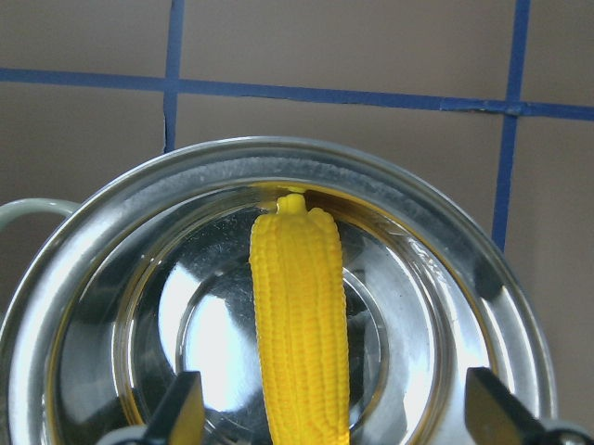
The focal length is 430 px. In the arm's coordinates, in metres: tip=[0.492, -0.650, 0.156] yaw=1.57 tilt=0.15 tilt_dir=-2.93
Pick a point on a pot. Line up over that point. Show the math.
Pot: at (135, 297)
Spot straight below the gripper: (327, 343)
Offset right in the image ≈ -0.111 m
Offset up in the image ≈ 0.021 m
Image right, in the arm's axes = (cos(yaw), sin(yaw)) = (cos(1.57), sin(1.57)) = (0.001, 1.000)
Image up, in the arm's axes = (-sin(yaw), cos(yaw)) = (-1.000, 0.001)
Move = offset right · image right + offset up · image up = -0.111 · (0.001, 1.000) + 0.021 · (-1.000, 0.001) = (-0.021, -0.111) m
New position = tip + move = (0.492, -0.650) + (-0.021, -0.111) = (0.471, -0.761) m
Length of the move = √((-0.021)² + (-0.111)²) = 0.113 m
Lined up already (within 0.02 m)? 0.113 ≥ 0.02, so no
